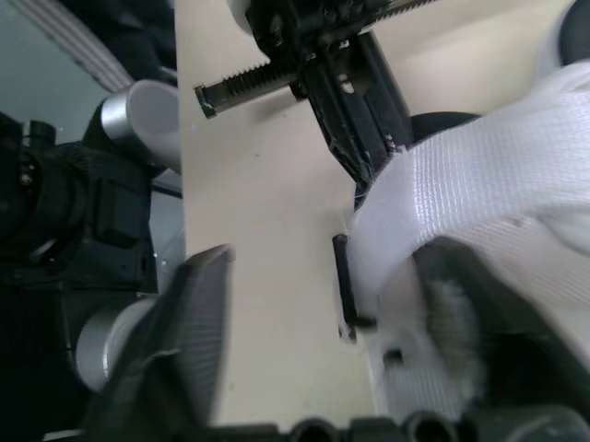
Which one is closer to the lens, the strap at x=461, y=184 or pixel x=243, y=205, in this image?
strap at x=461, y=184
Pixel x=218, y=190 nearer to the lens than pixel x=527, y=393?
No
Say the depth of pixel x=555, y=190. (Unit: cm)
6.9
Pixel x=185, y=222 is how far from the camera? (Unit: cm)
19.3
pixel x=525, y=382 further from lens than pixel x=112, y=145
No
